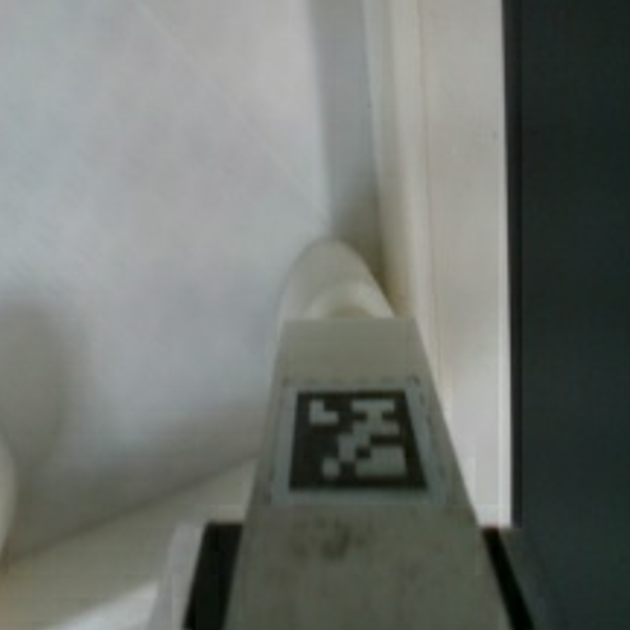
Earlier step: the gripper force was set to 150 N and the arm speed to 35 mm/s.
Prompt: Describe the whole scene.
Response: A pale, tapering piece with a black-and-white square marker extends up from the bottom of the view, with a rounded white end beyond it. Behind it is a light grey surface bordered by white edging. A dark, plain area fills the right side.

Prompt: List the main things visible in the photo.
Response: A pale piece with a black-and-white square marker, a rounded white end beyond it, a light grey surface, white edging and a dark area are visible.

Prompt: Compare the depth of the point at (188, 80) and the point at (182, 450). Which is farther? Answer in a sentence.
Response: I think the point at (182, 450).

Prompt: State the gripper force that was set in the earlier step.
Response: 150 N

